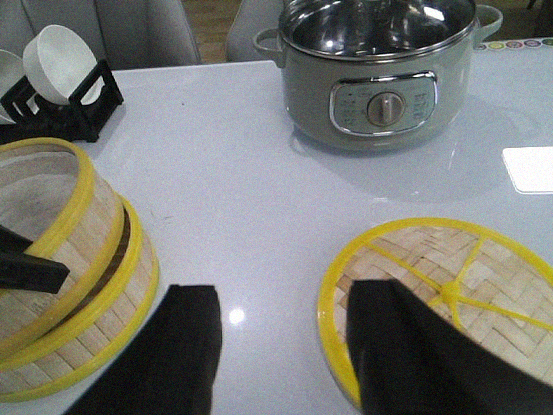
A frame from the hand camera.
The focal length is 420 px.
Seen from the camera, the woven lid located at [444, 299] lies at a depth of 36 centimetres.
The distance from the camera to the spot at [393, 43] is 56 centimetres.
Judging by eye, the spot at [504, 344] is 33 centimetres from the camera.
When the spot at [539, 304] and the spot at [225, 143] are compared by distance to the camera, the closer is the spot at [539, 304].
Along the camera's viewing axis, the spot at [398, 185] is 52 centimetres out.
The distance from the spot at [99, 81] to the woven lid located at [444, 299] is 61 centimetres.
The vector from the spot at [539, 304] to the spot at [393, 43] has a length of 36 centimetres.
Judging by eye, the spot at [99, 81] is 70 centimetres from the camera.
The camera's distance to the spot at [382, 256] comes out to 41 centimetres.
